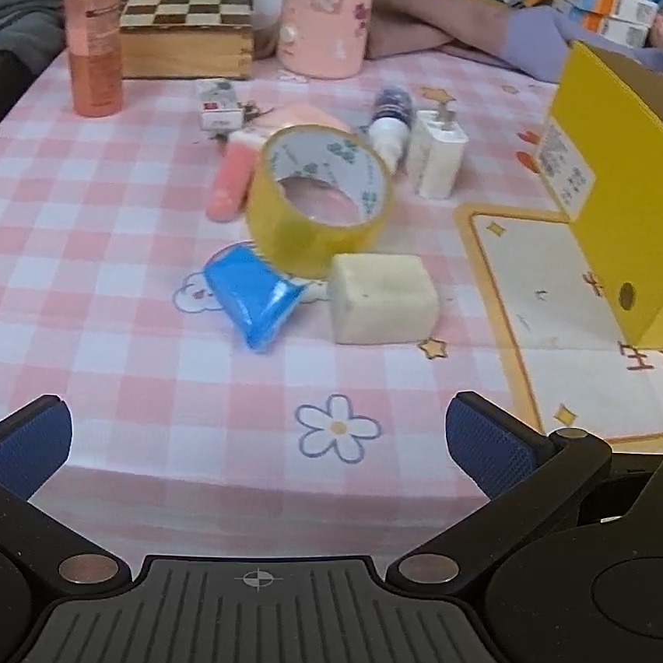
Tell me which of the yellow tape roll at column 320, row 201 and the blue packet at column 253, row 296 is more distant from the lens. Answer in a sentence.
Checking the yellow tape roll at column 320, row 201 against the blue packet at column 253, row 296, the farther from the camera turns out to be the yellow tape roll.
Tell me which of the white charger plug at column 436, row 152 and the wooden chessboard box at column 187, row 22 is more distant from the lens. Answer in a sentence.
Checking the white charger plug at column 436, row 152 against the wooden chessboard box at column 187, row 22, the farther from the camera turns out to be the wooden chessboard box.
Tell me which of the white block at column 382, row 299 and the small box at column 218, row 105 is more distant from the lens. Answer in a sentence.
Checking the white block at column 382, row 299 against the small box at column 218, row 105, the farther from the camera turns out to be the small box.
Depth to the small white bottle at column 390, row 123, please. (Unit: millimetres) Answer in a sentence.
The distance between the lens and the small white bottle at column 390, row 123 is 425 millimetres.
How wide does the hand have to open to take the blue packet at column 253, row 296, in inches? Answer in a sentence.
The physical width of the blue packet at column 253, row 296 comes out to 1.4 inches.
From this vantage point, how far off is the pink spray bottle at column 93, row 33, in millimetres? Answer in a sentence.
The pink spray bottle at column 93, row 33 lies at roughly 408 millimetres from the camera.
